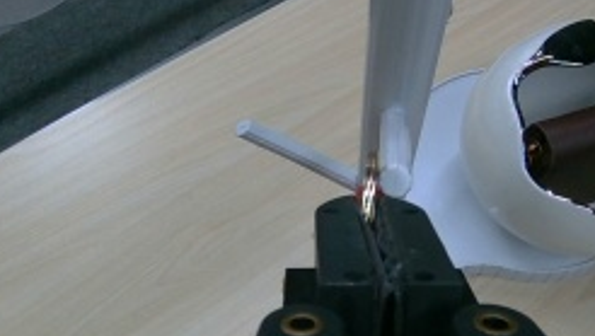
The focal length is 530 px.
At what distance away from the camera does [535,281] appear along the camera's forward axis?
1.031 feet

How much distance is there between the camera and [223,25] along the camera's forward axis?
1444 millimetres

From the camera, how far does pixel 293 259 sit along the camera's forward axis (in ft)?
1.105

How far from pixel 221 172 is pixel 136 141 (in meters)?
0.073

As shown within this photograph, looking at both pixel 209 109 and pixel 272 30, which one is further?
pixel 272 30

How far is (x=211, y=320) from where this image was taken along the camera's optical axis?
12.59 inches

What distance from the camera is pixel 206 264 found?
340 millimetres

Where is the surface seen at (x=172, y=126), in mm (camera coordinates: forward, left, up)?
(405, 93, 30)

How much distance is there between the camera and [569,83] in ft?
0.916

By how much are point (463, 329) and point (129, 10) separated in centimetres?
156.8

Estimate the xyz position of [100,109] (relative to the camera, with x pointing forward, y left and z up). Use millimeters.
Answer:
(420, 153, 44)

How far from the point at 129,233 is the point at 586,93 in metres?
0.294

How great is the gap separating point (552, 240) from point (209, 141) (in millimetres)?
243

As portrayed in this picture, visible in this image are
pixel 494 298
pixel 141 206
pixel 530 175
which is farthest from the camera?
pixel 141 206

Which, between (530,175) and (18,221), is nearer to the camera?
(530,175)

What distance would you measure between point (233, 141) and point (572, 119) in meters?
0.230

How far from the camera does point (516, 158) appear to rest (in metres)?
0.259

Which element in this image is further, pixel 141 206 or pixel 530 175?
pixel 141 206

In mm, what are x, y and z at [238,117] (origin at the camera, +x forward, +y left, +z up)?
(405, 44, 38)

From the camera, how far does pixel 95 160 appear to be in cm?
39.4

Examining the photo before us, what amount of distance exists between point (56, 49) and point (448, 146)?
1.326 metres

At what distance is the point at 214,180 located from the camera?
37.6cm

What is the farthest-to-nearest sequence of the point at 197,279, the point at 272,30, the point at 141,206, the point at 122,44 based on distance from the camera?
the point at 122,44 → the point at 272,30 → the point at 141,206 → the point at 197,279
